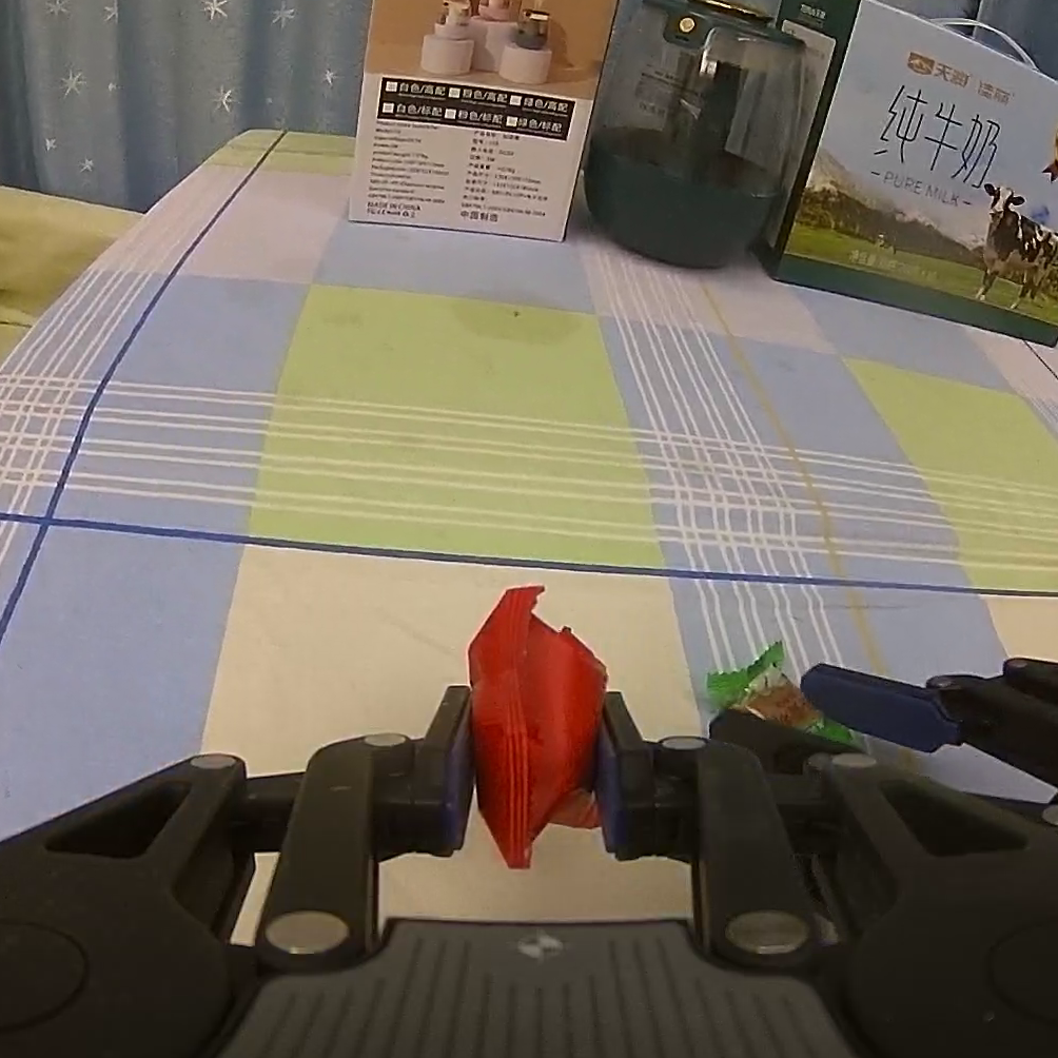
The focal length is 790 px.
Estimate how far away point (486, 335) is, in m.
0.370
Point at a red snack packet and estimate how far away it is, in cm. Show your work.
Position in the image: (537, 684)
Edges: (472, 729), (597, 723)
Apparent span = sqrt((597 - 472)**2 + (729 - 723)**2) = 125 px
True span ~ 2.0 cm
Distance from the camera = focal length * true span / apparent span = 790 * 2.0 / 125 = 12.6 cm
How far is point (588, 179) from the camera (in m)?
0.463
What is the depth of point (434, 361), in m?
0.346
